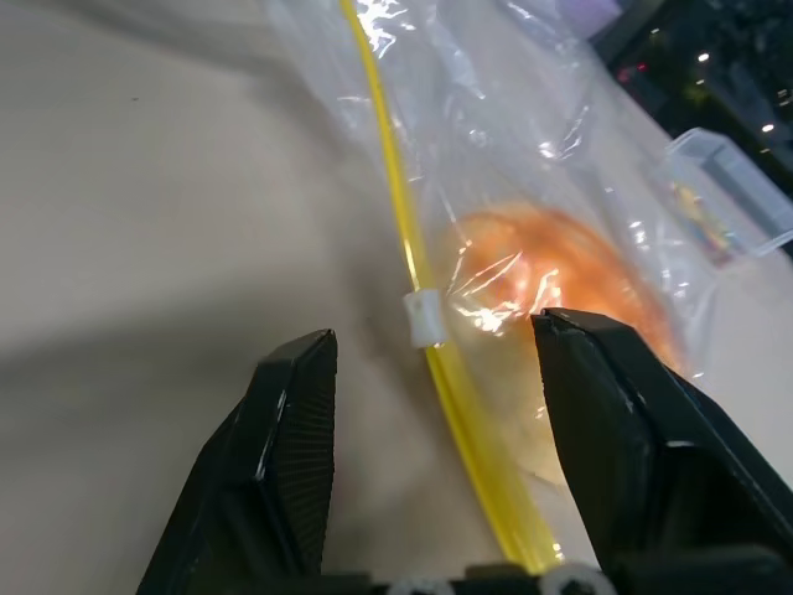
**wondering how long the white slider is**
Approx. 1.4 centimeters.

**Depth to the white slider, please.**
Approx. 12.0 centimeters.

